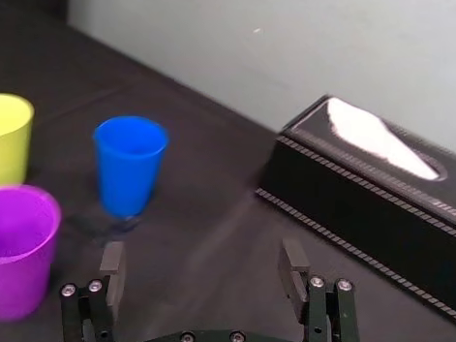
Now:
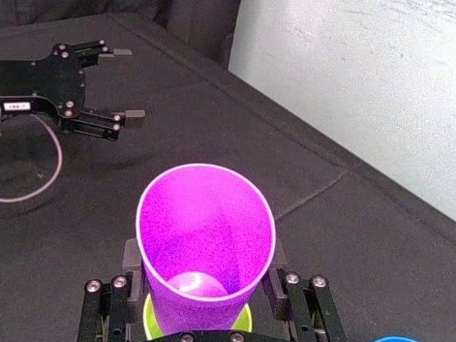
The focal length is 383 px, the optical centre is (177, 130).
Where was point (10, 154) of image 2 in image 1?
out of view
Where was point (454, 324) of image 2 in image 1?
[195, 146]
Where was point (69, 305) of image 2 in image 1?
out of view
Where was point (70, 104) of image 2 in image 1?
out of view
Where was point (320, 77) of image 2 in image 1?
[147, 31]
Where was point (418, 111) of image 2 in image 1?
[214, 48]
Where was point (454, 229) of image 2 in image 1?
[211, 103]
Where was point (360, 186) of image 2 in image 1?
[151, 84]
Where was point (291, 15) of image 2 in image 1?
out of view
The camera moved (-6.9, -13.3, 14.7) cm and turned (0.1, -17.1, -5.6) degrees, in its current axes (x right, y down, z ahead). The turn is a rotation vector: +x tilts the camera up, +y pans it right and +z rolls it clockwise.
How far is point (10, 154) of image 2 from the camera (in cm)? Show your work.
Same point in image 1: out of view, so can't triangulate
Depth ≈ 43.7 cm
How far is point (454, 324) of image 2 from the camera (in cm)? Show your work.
Same point in image 1: (195, 146)
Lens distortion: small
Without the rotation = (195, 146) rotated by (-0.1, 17.1, 5.6) degrees = (313, 155)
Shift in y = 155 - 324 = -169 px
Pixels from centre = 155 - 130 = 25 px
Depth = (focal length × move down - pixels from centre × move ahead) / shift = (383 × (-13.3) - 25 × 14.7) / (-169) = (-5093.9 - 367.5) / (-169) = -5461.4 / (-169) = 32.3 cm
